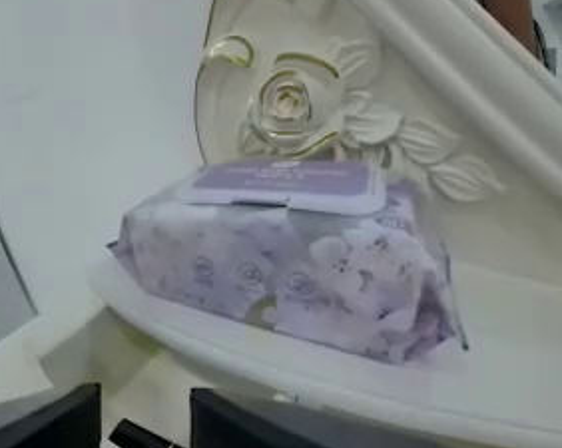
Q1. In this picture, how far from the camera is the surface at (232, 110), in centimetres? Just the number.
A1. 22.3

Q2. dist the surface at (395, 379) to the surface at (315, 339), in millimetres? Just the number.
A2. 39

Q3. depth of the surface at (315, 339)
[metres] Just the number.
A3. 0.143

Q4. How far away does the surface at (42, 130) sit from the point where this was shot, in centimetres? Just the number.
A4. 37.4

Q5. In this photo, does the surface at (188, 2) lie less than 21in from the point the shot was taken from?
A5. yep

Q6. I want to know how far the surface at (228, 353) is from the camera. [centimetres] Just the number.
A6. 14.0

